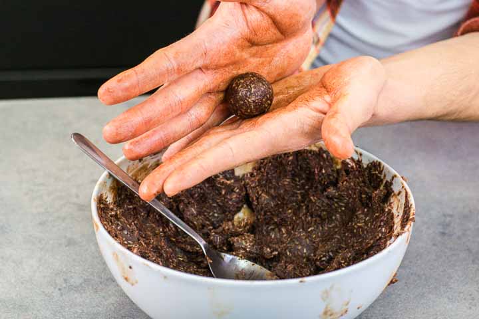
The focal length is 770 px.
Going straight from the chocolate ball seen at [249, 95] to the metal spoon seen at [213, 256] covers 122 millimeters.
Judging from the image, the bowl rim is about 188 millimeters long.
Of the chocolate ball and the bowl rim, the more remote from the camera is the chocolate ball.
From the image, the width of the chocolate ball is estimated at 33 millimeters.
